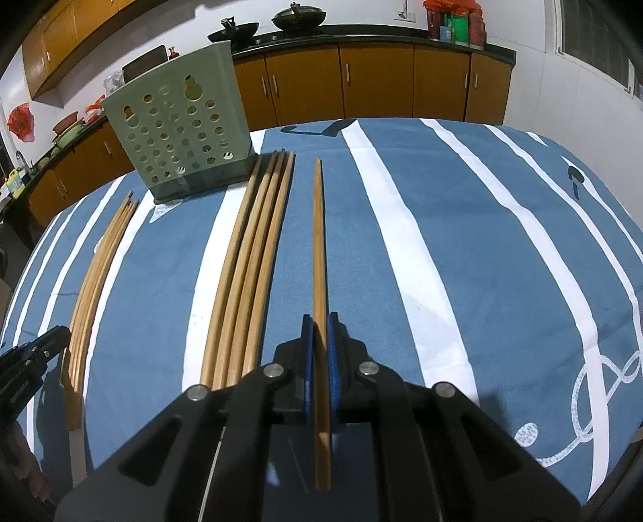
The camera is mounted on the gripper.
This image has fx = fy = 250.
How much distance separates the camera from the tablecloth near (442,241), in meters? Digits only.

0.162

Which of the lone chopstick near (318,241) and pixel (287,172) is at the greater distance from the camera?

pixel (287,172)

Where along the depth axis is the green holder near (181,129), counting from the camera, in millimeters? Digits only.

179

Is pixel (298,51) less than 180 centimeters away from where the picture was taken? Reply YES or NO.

YES

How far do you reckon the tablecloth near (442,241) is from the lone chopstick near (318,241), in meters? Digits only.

0.089

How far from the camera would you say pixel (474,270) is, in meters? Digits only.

0.143

